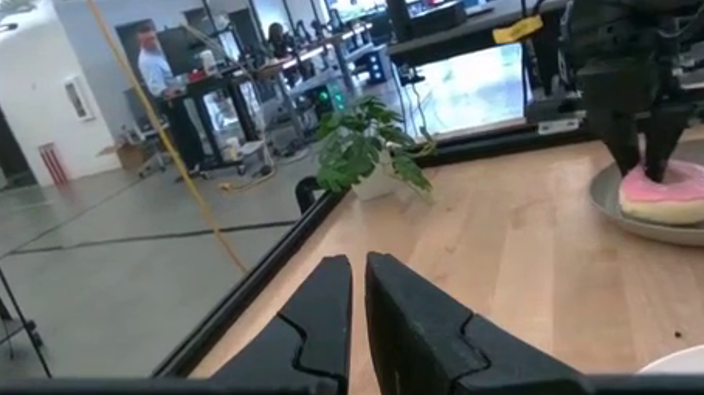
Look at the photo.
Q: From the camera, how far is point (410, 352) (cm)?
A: 7.6
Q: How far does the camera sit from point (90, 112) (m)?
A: 4.991
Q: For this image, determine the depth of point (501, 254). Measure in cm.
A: 48.5
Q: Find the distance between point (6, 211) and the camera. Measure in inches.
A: 178.2
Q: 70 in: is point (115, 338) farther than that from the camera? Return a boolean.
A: true
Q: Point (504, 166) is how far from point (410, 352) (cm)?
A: 64.1
